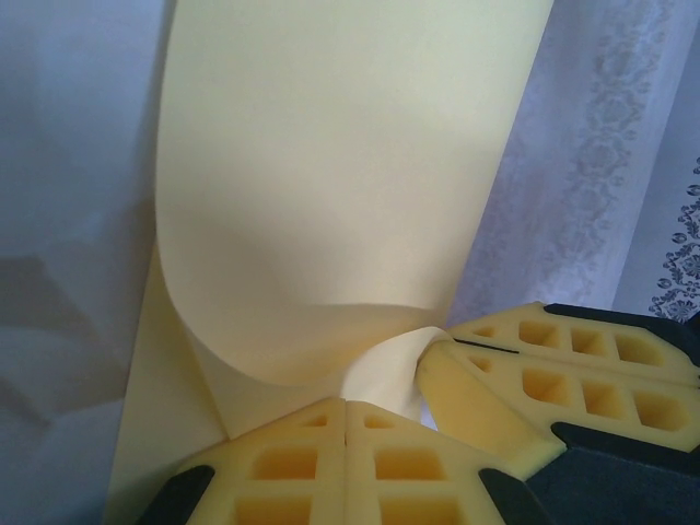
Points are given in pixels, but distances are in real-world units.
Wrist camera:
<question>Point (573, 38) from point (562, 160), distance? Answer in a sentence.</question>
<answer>I'd say 4.9 cm.</answer>
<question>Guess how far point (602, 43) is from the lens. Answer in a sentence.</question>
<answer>I'd estimate 18.8 cm.</answer>
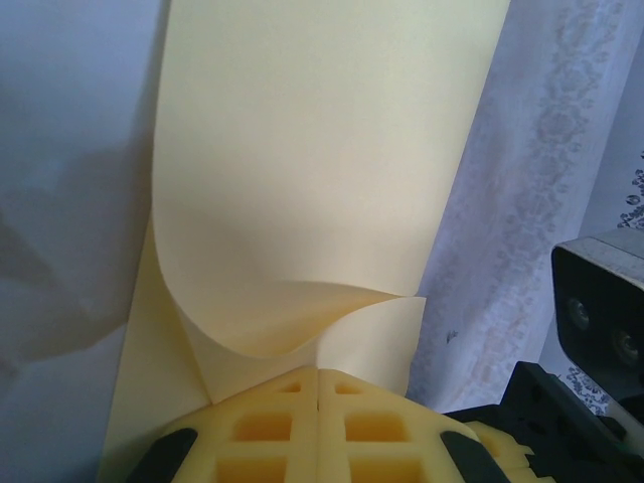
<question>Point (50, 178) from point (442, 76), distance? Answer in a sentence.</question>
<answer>I'd say 9.7 cm.</answer>
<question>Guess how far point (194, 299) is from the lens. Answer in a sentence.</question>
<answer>I'd estimate 6.3 cm.</answer>
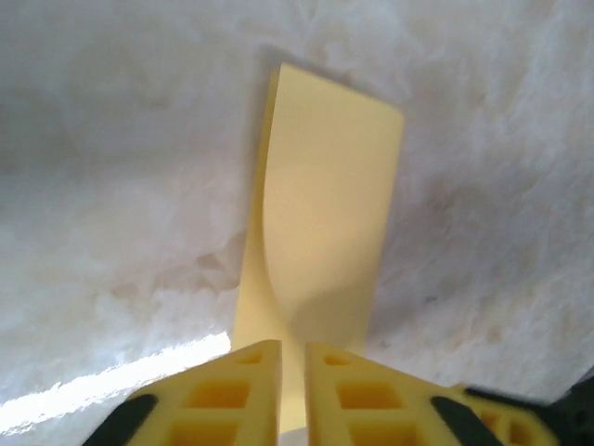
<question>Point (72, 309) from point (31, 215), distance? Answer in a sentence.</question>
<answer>I'd say 3.8 cm.</answer>
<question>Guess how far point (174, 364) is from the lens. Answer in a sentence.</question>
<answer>I'd estimate 16.4 cm.</answer>
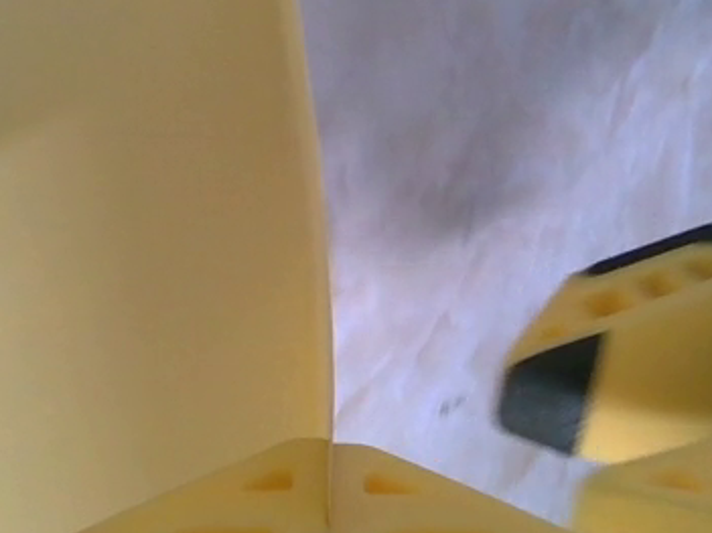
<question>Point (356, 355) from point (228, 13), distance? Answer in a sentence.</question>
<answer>I'd say 9.3 cm.</answer>
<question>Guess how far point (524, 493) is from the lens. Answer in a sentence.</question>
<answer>I'd estimate 29.7 cm.</answer>
